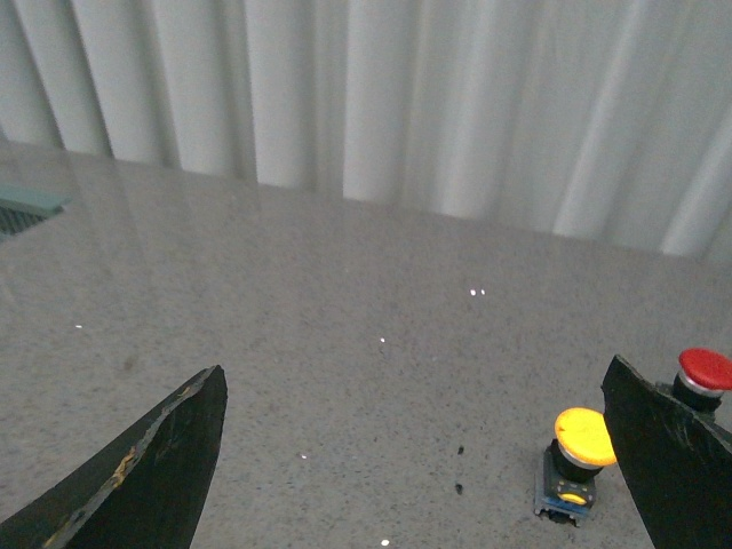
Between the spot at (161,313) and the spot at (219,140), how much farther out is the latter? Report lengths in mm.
284

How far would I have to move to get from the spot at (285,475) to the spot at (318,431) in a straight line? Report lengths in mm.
43

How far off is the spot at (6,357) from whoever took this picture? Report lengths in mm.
409

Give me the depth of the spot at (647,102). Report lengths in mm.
548

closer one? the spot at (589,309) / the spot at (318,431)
spot at (318,431)

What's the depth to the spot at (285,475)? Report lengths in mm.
320

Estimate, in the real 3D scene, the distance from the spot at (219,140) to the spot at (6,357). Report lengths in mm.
465

